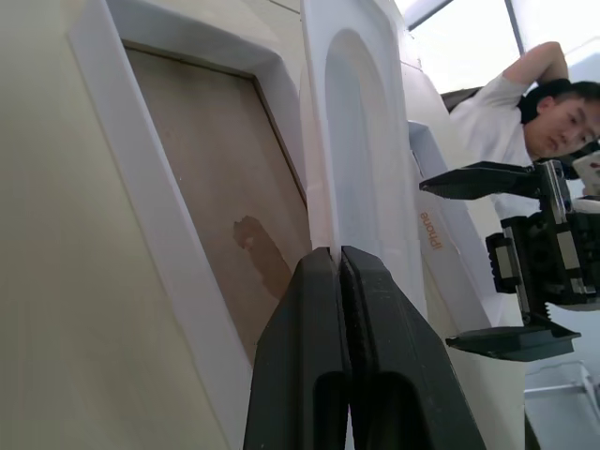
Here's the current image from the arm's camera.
Locate a shallow white cardboard box and estimate the distance from the camera (meters). Return JSON. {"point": [179, 225], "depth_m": 0.117}
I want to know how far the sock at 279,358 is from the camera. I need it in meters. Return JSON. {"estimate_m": null}
